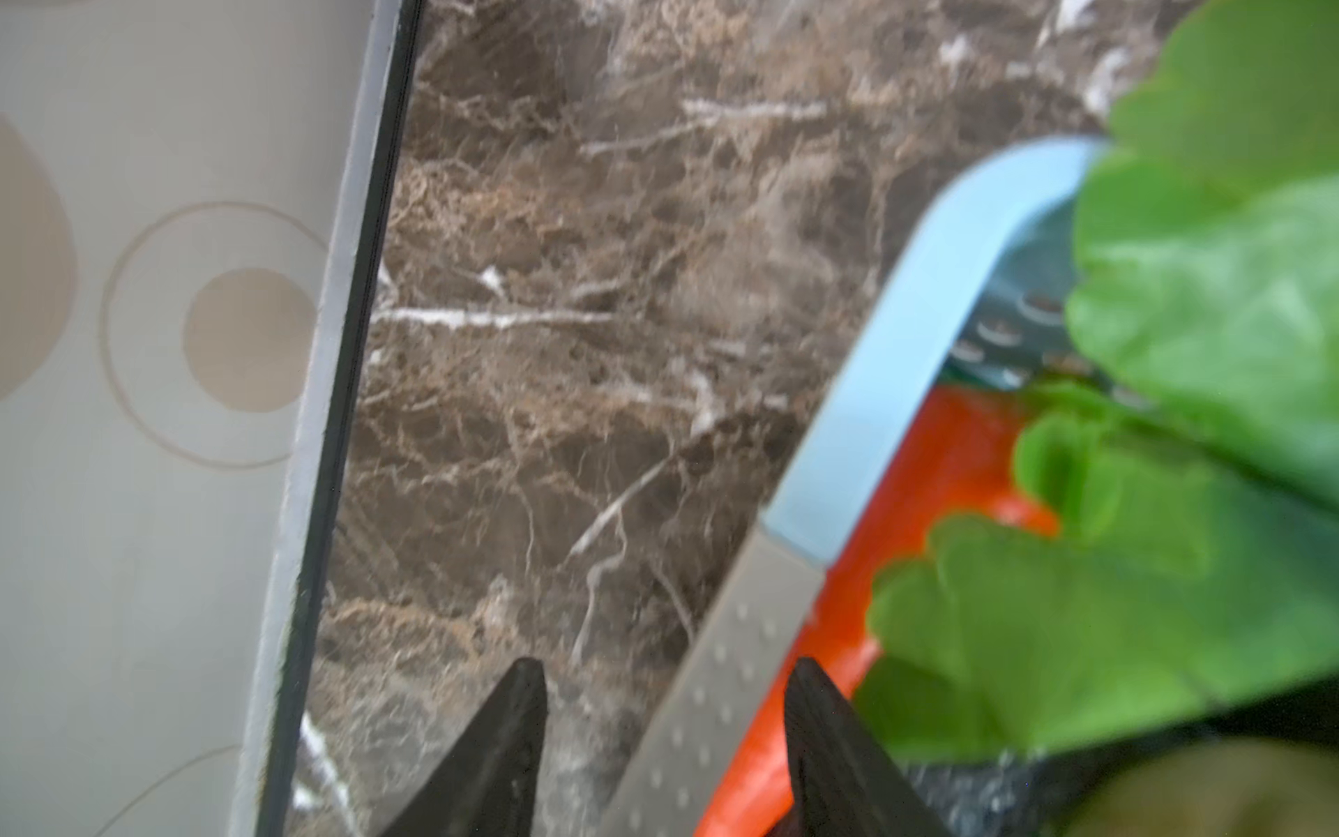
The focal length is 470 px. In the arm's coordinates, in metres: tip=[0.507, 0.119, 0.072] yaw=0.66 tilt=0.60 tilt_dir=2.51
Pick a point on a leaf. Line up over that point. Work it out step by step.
Leaf: pixel (1155, 649)
Going straight down, the gripper lands at: (659, 690)
Error right in the picture ≈ 0.070 m
Error up in the picture ≈ 0.019 m
Picture right, in the arm's axes = (cos(yaw), sin(yaw)) = (cos(0.66), sin(0.66)) = (0.790, 0.613)
Picture up, in the arm's axes = (-sin(yaw), cos(yaw)) = (-0.613, 0.790)
Move = error right × picture right + error up × picture up = 0.070 × (0.790, 0.613) + 0.019 × (-0.613, 0.790) = (0.044, 0.058) m
Goal = tip + move = (0.507, 0.119) + (0.044, 0.058) = (0.551, 0.177) m
Distance to move = √(0.044² + 0.058²) = 0.073 m
Lined up to begin with (within 0.02 m)? 0.073 ≥ 0.02, so no
